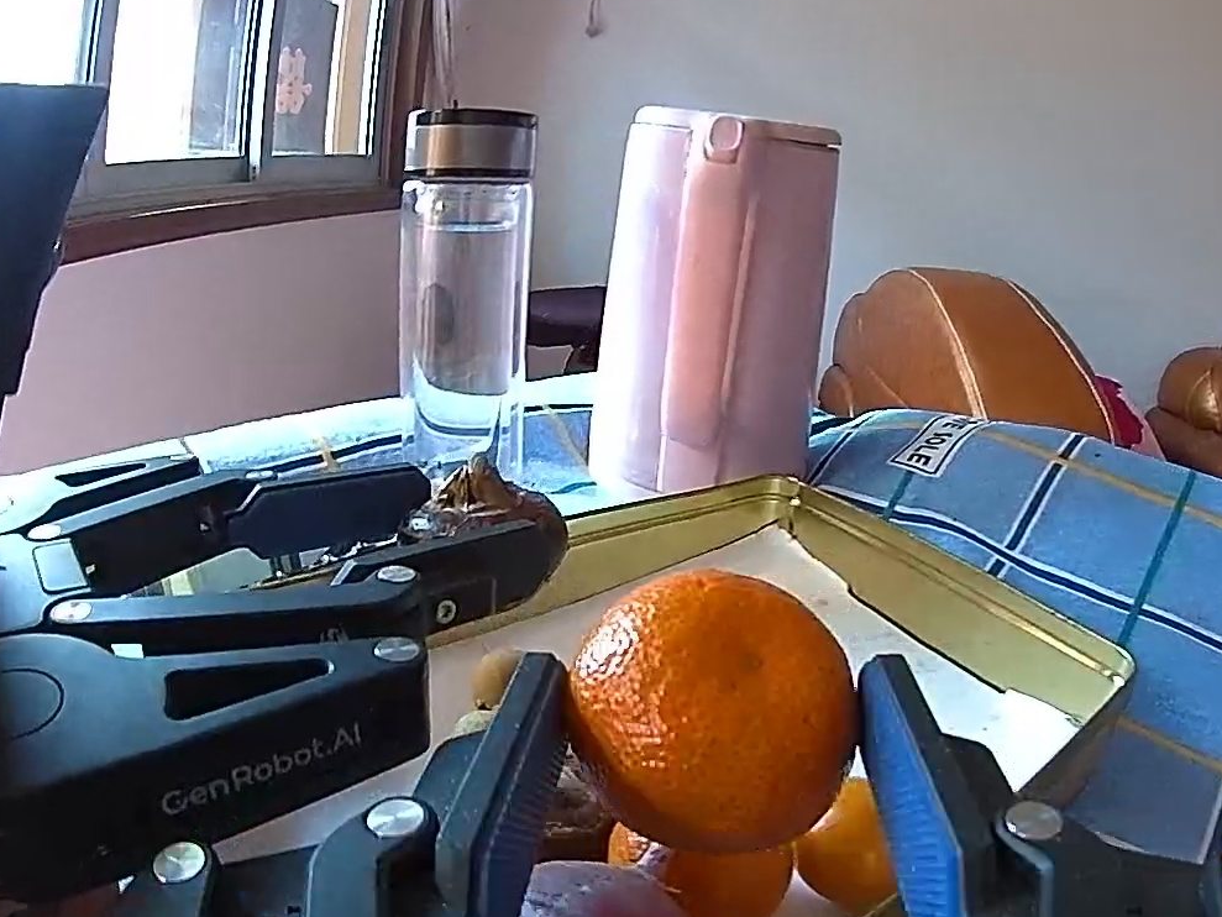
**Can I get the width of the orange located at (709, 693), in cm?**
Best guess: 4.3 centimetres.

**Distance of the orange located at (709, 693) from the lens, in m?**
About 0.103 metres from the camera.

